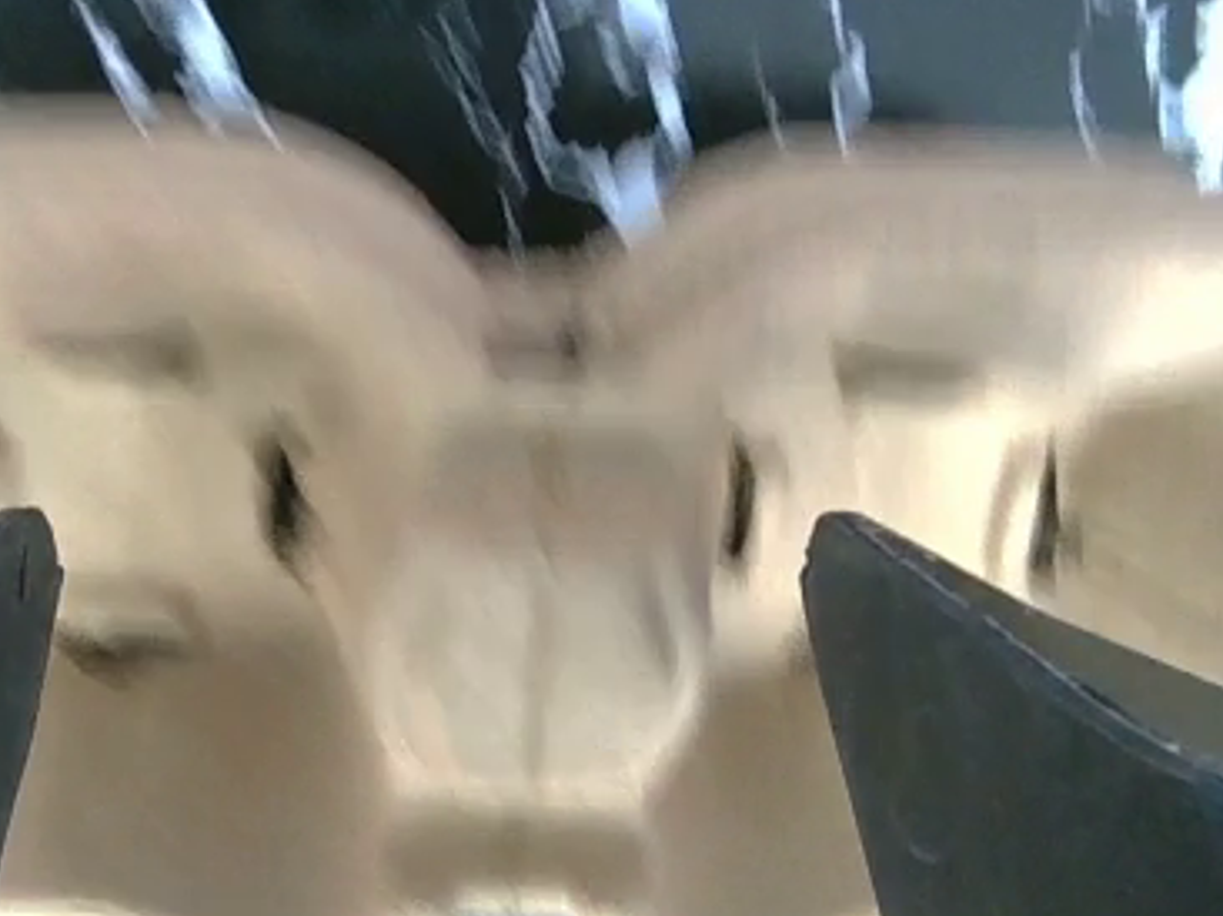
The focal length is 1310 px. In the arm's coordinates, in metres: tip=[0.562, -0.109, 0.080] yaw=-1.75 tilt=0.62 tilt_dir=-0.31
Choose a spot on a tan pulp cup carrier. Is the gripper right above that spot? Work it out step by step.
Tan pulp cup carrier: pixel (432, 526)
Going straight down, the gripper lands at: (425, 535)
Gap right in the picture ≈ 0.001 m
Gap up in the picture ≈ 0.002 m
Picture right, in the arm's axes = (cos(yaw), sin(yaw)) = (cos(-1.75), sin(-1.75)) = (-0.178, -0.984)
Picture up, in the arm's axes = (-sin(yaw), cos(yaw)) = (0.984, -0.178)
Move = gap right × picture right + gap up × picture up = 0.001 × (-0.178, -0.984) + 0.002 × (0.984, -0.178) = (0.002, -0.001) m
New position = tip + move = (0.562, -0.109) + (0.002, -0.001) = (0.564, -0.110) m
Length of the move = √(0.002² + (-0.001)²) = 0.002 m
Lined up (within 0.02 m)? 0.002 < 0.02, so yes
